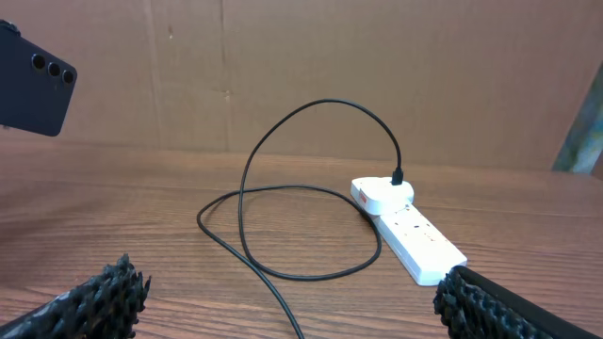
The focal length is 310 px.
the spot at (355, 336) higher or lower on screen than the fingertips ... lower
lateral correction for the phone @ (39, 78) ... left
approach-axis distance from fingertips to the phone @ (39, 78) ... 20.8 cm
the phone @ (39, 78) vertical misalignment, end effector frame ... 3.1 cm up
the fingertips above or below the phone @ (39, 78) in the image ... below
